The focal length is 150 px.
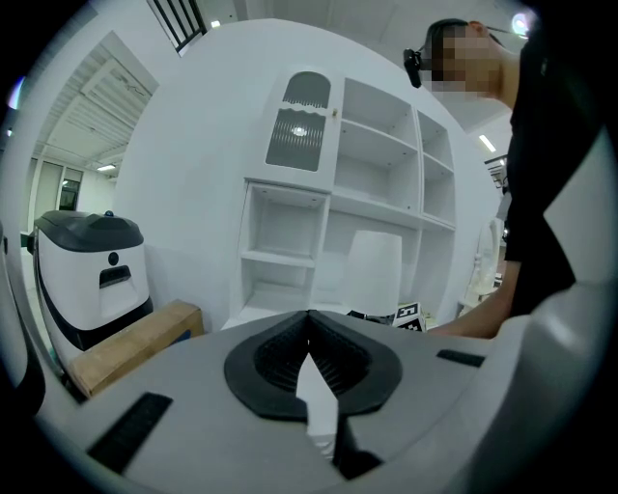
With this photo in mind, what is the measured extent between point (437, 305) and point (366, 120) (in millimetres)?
1199

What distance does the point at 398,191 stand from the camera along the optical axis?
0.679 metres

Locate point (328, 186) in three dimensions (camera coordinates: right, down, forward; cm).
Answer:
(6.8, -20.0, 47.3)

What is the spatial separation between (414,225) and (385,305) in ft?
2.117

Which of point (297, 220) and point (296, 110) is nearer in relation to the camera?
point (296, 110)

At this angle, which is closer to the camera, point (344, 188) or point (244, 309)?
point (244, 309)

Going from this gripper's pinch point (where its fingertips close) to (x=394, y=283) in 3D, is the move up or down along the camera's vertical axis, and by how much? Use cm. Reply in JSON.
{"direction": "down", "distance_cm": 3.4}

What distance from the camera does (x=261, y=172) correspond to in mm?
447

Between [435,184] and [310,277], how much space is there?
93.7cm

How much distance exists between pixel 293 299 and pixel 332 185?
56.0 cm

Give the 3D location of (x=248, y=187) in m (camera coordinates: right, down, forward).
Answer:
(-0.205, -0.198, 0.459)

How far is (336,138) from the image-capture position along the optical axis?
0.464 metres

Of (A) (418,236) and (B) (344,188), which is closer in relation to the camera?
(B) (344,188)

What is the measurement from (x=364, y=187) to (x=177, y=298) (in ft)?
4.185

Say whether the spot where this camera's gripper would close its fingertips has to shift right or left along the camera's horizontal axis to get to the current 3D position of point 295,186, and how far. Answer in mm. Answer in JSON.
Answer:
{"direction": "left", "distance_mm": 51}

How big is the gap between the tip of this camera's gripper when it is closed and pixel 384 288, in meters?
0.249

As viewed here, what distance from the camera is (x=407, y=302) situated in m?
0.865

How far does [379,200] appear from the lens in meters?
0.783

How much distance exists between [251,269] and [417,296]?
1008 mm

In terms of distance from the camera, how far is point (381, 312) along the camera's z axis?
0.959 feet

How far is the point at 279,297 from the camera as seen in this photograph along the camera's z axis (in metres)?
0.714

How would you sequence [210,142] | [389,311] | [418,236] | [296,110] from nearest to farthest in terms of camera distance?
[389,311] → [296,110] → [210,142] → [418,236]

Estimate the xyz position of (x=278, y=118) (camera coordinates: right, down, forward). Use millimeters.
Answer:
(-113, -480, 440)

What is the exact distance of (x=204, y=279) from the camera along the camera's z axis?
2.238ft

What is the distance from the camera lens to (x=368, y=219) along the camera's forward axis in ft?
2.568

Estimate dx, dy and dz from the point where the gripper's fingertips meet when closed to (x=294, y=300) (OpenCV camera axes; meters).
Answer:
(-0.078, 0.227, 0.598)

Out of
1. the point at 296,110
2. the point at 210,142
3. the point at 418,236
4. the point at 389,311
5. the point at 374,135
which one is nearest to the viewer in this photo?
the point at 389,311
